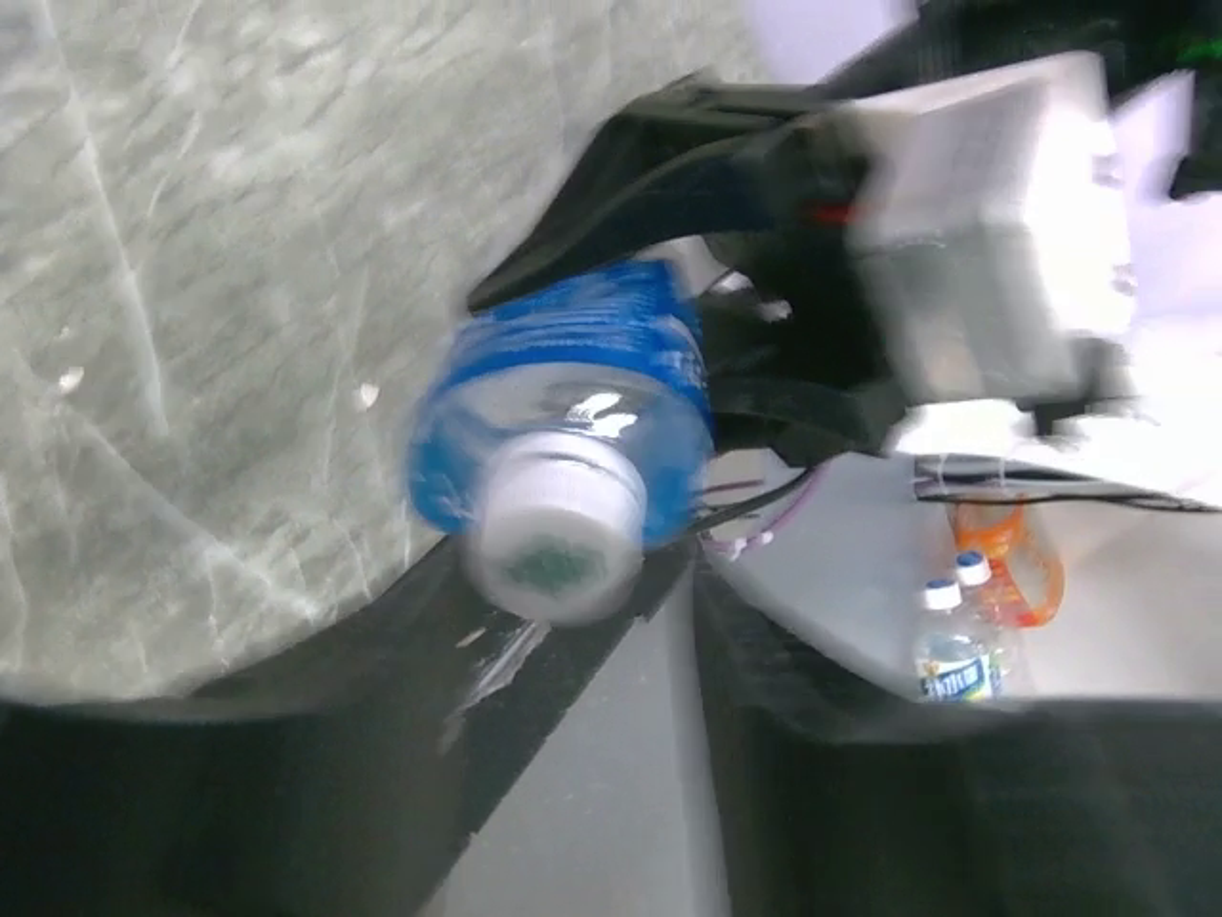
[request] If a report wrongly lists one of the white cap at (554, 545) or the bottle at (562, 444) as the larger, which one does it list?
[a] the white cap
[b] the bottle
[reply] a
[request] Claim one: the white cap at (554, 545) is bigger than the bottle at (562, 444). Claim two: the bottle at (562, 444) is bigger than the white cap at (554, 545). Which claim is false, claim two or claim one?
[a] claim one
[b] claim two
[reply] a
